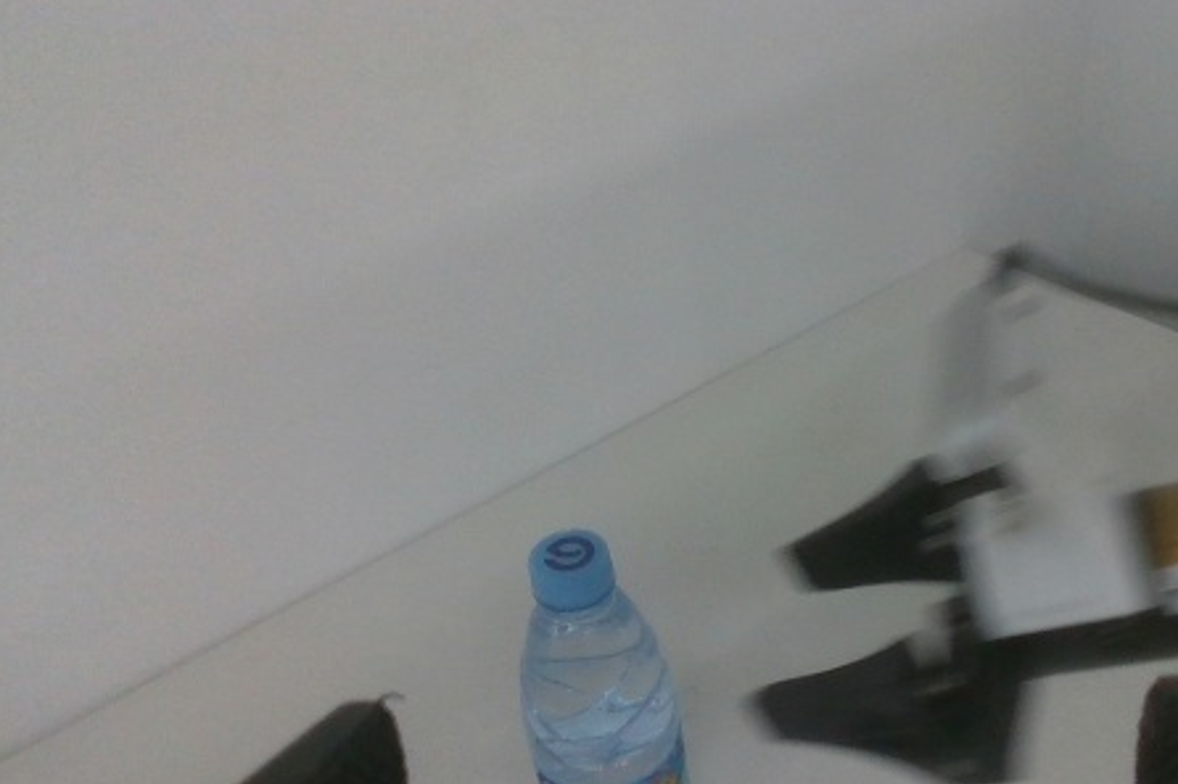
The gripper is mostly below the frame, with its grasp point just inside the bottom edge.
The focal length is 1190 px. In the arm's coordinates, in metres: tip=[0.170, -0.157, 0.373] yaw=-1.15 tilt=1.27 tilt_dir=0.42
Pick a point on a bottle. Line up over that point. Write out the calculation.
Bottle: pixel (598, 700)
Where the gripper would land: below the image
Error right in the image ≈ -0.069 m
Error up in the image ≈ 0.243 m
Image right, in the arm's axes = (cos(yaw), sin(yaw)) = (cos(-1.15), sin(-1.15)) = (0.408, -0.913)
Image up, in the arm's axes = (-sin(yaw), cos(yaw)) = (0.913, 0.408)
Move = error right × image right + error up × image up = -0.069 × (0.408, -0.913) + 0.243 × (0.913, 0.408) = (0.194, 0.162) m
New position = tip + move = (0.170, -0.157) + (0.194, 0.162) = (0.364, 0.005) m
Length of the move = √(0.194² + 0.162²) = 0.253 m
Lined up to begin with (within 0.02 m)? 0.253 ≥ 0.02, so no
